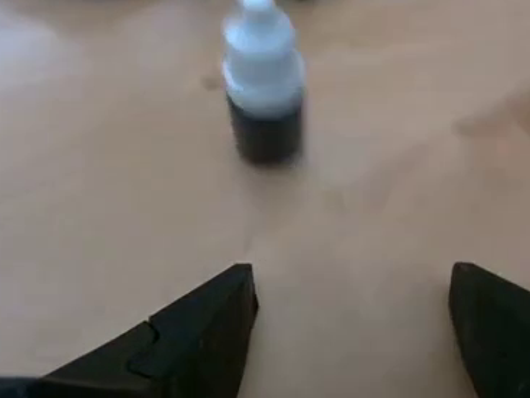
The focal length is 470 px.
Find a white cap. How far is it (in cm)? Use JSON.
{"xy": [262, 65], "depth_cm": 9.8}
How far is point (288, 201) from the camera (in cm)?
12.1
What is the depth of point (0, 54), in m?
0.148
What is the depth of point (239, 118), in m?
0.113
